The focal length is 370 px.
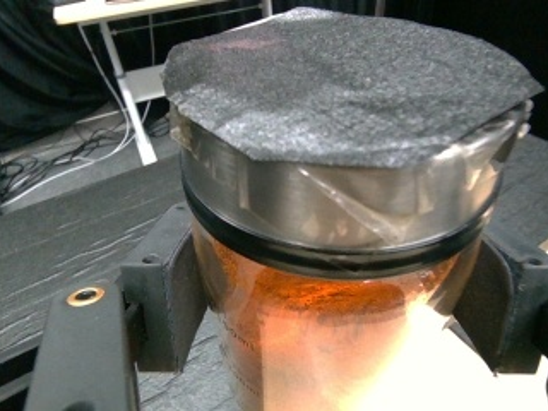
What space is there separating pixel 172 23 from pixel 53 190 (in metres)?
0.93

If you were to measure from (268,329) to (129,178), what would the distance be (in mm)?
206

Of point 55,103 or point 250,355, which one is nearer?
point 250,355

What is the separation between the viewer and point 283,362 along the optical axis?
0.243 ft

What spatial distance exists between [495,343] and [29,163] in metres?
2.25

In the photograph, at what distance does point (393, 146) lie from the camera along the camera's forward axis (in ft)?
0.15

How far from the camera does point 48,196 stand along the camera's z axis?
169.5cm

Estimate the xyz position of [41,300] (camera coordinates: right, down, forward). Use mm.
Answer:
(-108, 44, 177)

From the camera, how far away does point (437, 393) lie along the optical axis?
1.157 feet

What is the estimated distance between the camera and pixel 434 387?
357 mm

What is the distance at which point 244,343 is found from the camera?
3.05 inches

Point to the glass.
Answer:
[331,334]

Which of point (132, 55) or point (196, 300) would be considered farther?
point (132, 55)

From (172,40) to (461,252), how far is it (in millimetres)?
1940

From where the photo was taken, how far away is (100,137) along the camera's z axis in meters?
2.07

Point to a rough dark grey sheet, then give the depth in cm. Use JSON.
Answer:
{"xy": [348, 81], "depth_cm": 5.9}

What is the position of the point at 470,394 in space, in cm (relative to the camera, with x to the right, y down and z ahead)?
(19.2, 18.5, 35.2)

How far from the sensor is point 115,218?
0.22 m

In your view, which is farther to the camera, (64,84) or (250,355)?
(64,84)
